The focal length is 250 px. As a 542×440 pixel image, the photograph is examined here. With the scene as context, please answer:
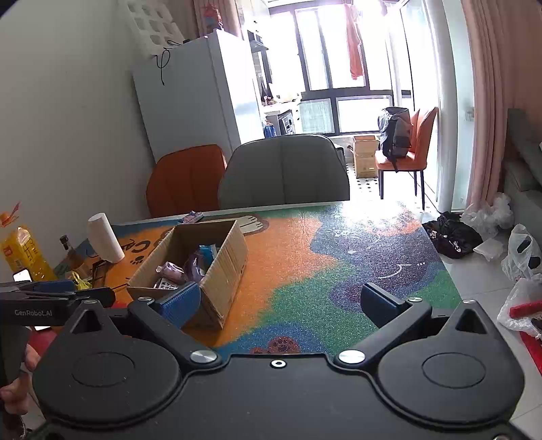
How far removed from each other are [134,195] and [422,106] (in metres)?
2.314

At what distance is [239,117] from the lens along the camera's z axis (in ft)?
3.687

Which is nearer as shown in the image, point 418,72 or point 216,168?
point 216,168

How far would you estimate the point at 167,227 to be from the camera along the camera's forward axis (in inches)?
29.94

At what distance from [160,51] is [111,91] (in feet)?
1.043

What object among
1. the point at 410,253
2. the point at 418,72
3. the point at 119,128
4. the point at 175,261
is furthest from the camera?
the point at 418,72

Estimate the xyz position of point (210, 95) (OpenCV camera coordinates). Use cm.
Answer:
(-31.3, -59.8, 103.5)

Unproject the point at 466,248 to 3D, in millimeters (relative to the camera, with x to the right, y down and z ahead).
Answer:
(1272, 163, 1354)

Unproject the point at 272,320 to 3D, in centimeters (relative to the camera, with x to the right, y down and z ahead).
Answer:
(-0.8, 15.5, 39.0)

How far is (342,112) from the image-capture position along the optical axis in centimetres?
304.8

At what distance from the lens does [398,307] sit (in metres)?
0.090

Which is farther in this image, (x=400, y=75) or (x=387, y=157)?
(x=400, y=75)

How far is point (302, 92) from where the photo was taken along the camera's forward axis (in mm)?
2979

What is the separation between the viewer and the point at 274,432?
0.035 m

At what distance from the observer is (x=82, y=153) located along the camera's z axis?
0.820 meters

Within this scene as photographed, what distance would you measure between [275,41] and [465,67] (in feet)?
7.936

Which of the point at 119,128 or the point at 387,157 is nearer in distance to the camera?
the point at 119,128

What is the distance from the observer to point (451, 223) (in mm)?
1575

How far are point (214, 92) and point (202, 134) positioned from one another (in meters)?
0.216

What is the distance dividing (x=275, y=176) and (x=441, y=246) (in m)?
1.292

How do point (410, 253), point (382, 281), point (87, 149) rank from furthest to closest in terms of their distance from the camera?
point (87, 149)
point (410, 253)
point (382, 281)

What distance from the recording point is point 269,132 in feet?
5.698

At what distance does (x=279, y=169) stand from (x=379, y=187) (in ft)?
4.483
